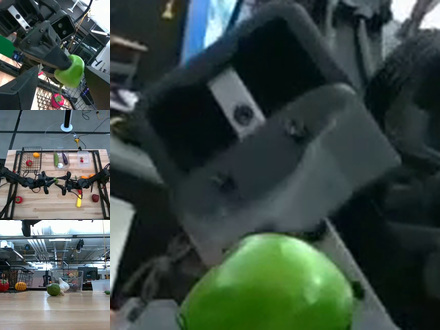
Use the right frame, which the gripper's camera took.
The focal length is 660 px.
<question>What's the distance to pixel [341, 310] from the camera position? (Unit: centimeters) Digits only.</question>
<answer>9.4</answer>
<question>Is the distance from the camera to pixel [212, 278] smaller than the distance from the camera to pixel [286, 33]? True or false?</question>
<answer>true</answer>
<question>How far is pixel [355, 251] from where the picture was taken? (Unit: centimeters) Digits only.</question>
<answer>18.8</answer>
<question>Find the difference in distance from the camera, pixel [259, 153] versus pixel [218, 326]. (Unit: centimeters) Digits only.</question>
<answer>8.6</answer>
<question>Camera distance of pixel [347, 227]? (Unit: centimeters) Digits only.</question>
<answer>18.8</answer>
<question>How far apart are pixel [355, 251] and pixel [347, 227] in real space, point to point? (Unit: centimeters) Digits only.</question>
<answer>0.7</answer>
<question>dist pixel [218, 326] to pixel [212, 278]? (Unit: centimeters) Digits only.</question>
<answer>0.8</answer>
